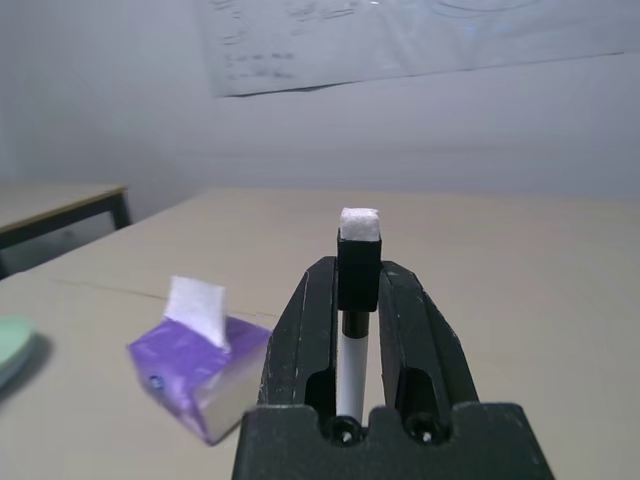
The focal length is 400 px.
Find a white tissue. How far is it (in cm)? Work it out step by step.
Location: (196, 304)
Opposite edges: (196, 331), (207, 283)
Span in the image = sqrt((207 - 196)**2 + (331 - 283)**2) = 49 px
Real span ~ 4.6 cm
Distance from the camera = focal length * real span / span in the image = 400 * 4.6 / 49 = 37.6 cm
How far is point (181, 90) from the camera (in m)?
1.528
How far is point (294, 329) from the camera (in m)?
0.092
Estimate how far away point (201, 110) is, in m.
1.528
